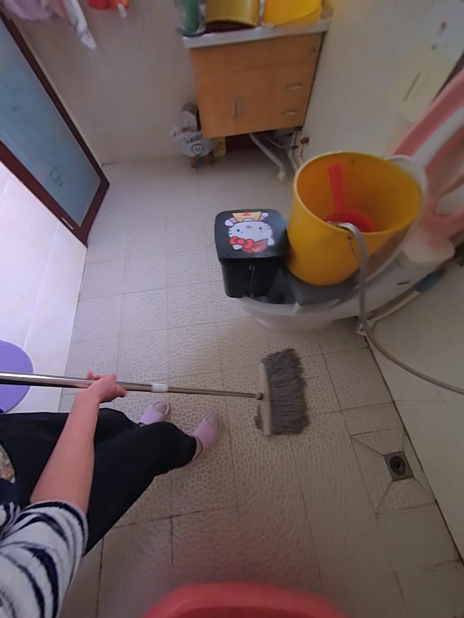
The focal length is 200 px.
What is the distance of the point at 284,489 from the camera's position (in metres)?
0.973

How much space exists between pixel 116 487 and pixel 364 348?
1.323 meters

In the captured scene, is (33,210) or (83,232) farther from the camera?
(83,232)

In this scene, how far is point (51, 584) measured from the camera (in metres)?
0.175

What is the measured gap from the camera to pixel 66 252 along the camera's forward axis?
57.77 inches

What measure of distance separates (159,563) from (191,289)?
1.359m

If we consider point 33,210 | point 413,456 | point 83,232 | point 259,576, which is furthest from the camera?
point 83,232

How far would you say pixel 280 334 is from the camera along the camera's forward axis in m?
1.278

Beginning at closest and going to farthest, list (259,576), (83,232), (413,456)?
(259,576) < (413,456) < (83,232)

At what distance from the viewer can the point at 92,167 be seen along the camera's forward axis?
1671mm

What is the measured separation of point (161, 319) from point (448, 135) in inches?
57.59

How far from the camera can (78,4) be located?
1.173 meters

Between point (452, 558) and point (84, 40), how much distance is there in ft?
10.879

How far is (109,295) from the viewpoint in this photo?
1452 mm

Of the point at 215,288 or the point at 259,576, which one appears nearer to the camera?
the point at 259,576

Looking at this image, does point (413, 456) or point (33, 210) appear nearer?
point (413, 456)

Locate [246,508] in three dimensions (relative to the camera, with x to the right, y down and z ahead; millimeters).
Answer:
(65, 926, 947)

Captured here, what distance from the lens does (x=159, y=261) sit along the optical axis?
60.75 inches

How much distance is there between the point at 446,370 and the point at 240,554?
121.0 cm

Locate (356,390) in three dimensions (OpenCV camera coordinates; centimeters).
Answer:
(69.9, 45.8, 114.5)

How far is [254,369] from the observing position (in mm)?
1192

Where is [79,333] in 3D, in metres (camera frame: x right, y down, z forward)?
(-0.991, 0.158, 1.331)

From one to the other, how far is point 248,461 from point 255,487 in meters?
0.104
